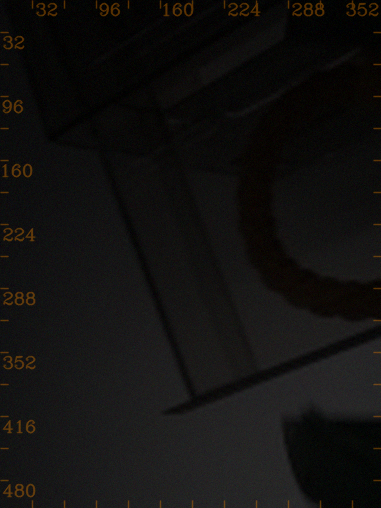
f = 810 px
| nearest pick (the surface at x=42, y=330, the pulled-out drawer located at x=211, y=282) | the pulled-out drawer located at x=211, y=282 |
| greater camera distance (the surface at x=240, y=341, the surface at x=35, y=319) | the surface at x=35, y=319 |
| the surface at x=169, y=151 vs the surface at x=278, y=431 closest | the surface at x=169, y=151 |
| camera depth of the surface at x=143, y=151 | 18.2 cm |
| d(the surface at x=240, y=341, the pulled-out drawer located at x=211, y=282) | 1.5 cm |
